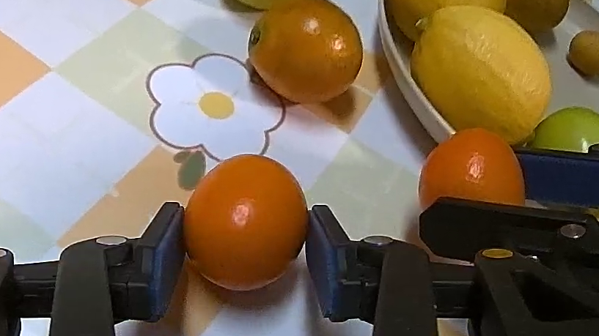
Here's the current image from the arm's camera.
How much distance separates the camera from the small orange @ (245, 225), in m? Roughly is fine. 0.14
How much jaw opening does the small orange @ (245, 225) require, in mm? 34
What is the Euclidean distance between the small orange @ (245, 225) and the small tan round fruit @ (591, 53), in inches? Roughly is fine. 10
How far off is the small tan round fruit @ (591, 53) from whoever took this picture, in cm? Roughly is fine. 28
